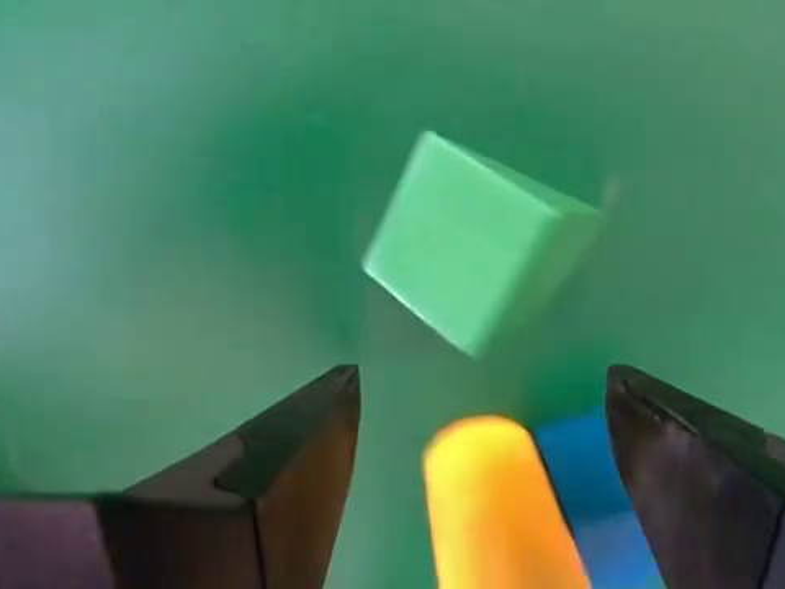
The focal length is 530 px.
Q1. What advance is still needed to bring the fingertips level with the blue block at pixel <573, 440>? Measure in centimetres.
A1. 1.0 centimetres

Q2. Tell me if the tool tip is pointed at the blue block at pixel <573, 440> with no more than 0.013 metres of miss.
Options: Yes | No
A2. No

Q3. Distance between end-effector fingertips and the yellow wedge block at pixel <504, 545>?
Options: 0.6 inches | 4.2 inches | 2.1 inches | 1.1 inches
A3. 1.1 inches

